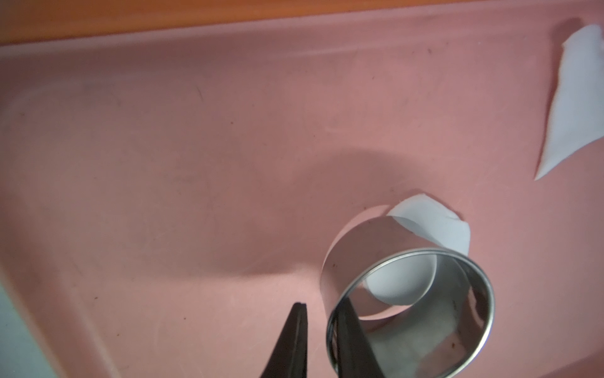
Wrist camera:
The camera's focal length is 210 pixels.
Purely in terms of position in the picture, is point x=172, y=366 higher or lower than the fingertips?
Lower.
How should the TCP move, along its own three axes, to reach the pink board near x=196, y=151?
Left 47 mm, up 60 mm and forward 25 mm.
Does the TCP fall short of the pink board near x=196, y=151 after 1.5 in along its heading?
No.
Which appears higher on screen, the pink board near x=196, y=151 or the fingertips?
The pink board near x=196, y=151.
